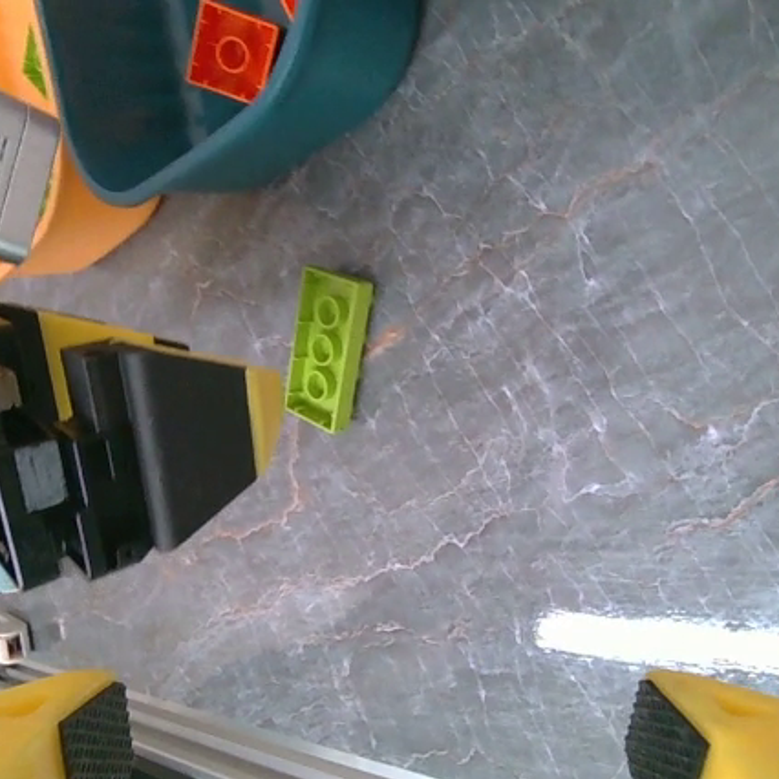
### Quick question, how long is the lime green brick seen at x=337, y=300, in mm?
64 mm

### How much is the distance from the lime green brick seen at x=337, y=300 to the teal container seen at x=150, y=136, in mm?
127 mm

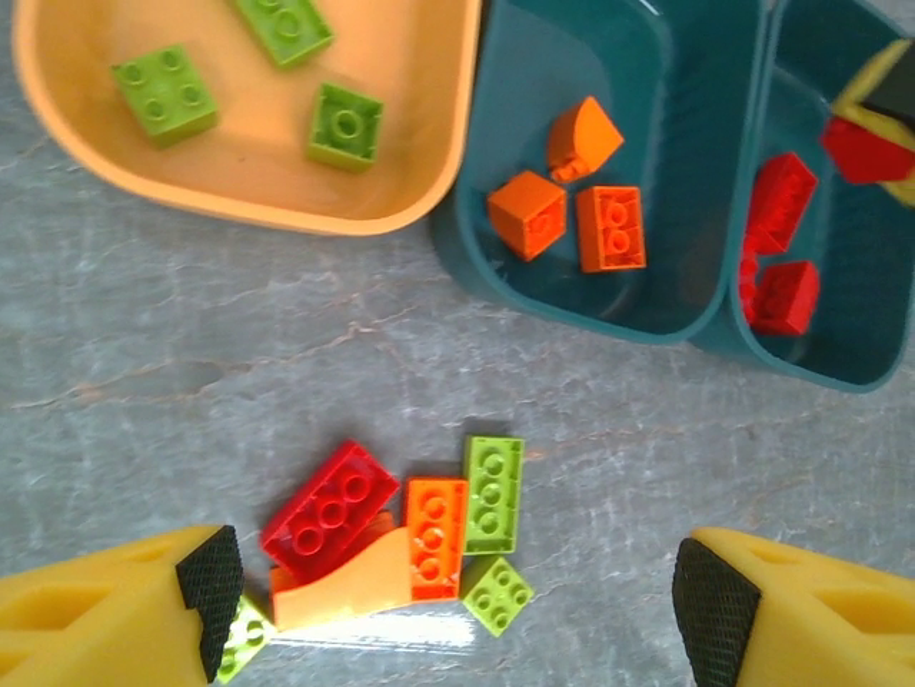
### How much is the distance from the orange brick seen at x=611, y=236 to the small green square seen at x=496, y=593, in mm?
209 mm

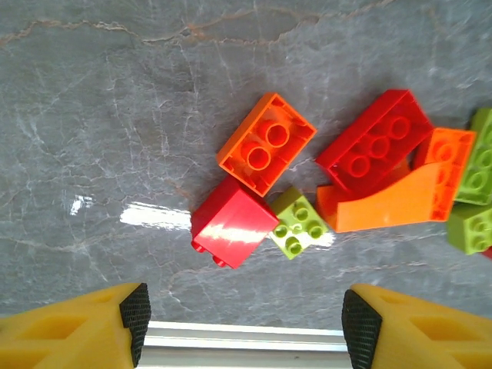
### How much is the distance from the green lego seen at x=470, y=221 to the small lime green brick seen at x=301, y=226, in mm?
128 mm

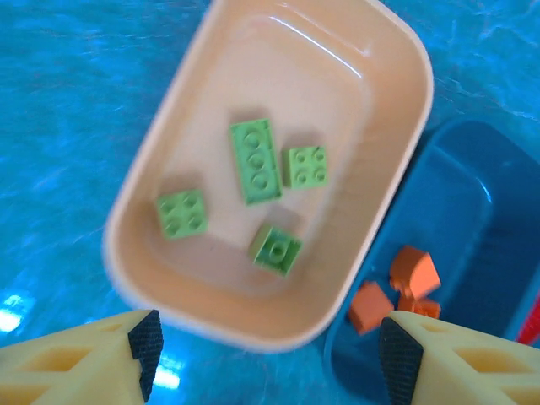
### How much is the distance from the lime green brick seen at x=305, y=164 to the green lego seen at x=251, y=137, in mm?
47 mm

